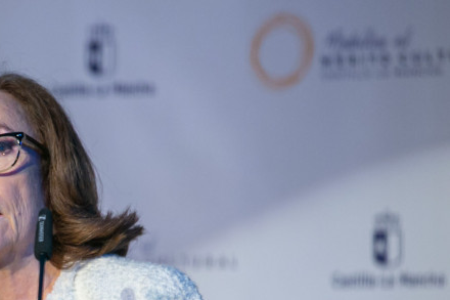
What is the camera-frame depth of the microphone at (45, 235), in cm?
527.1
